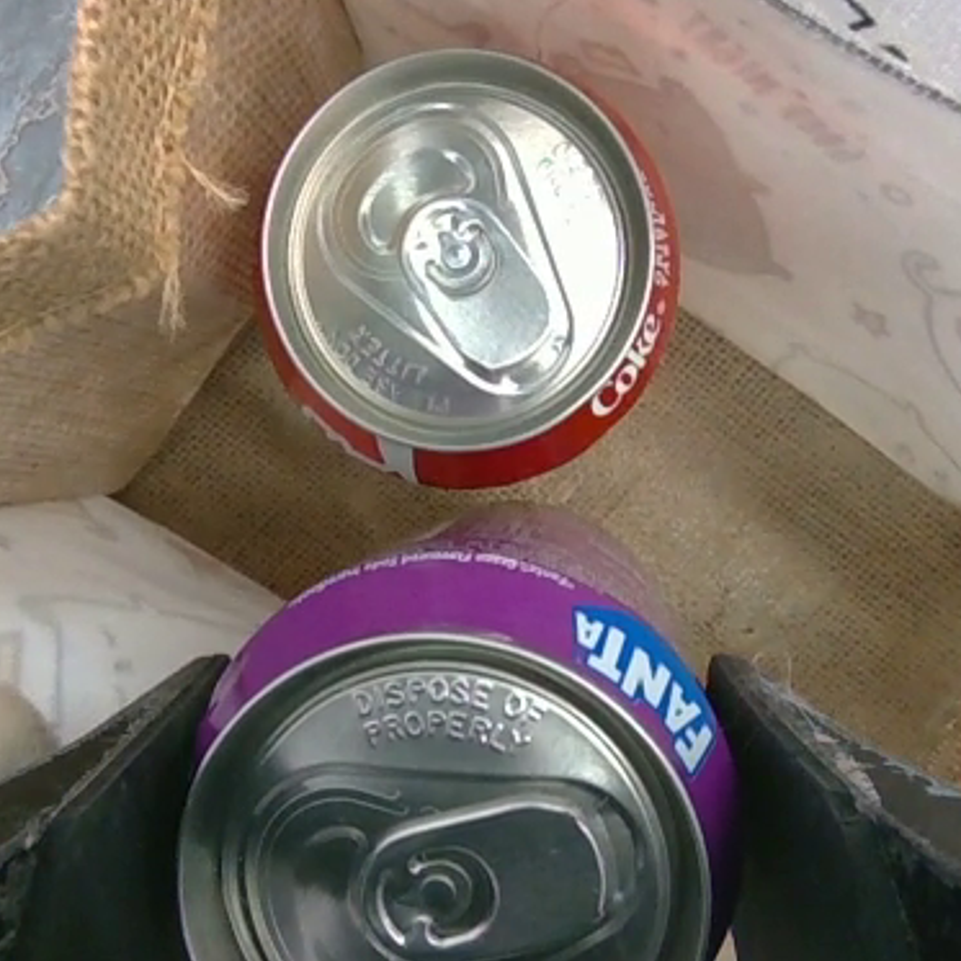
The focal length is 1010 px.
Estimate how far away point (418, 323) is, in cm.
13.8
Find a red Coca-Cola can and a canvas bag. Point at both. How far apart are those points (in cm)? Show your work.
Red Coca-Cola can: at (472, 258), depth ≈ 13.7 cm
Canvas bag: at (65, 356), depth ≈ 14.5 cm
Difference in the image plane ≈ 6.0 cm
Depth difference = 14.5 - 13.7 = 0.8 cm
Straight-line distance = sqrt(difference in the image plane^2 + depth difference^2) = sqrt(6.0^2 + 0.8^2) = 6.1 cm
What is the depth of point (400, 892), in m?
0.10
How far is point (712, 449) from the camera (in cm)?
25.1
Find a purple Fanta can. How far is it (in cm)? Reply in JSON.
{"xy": [465, 792], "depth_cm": 9.7}
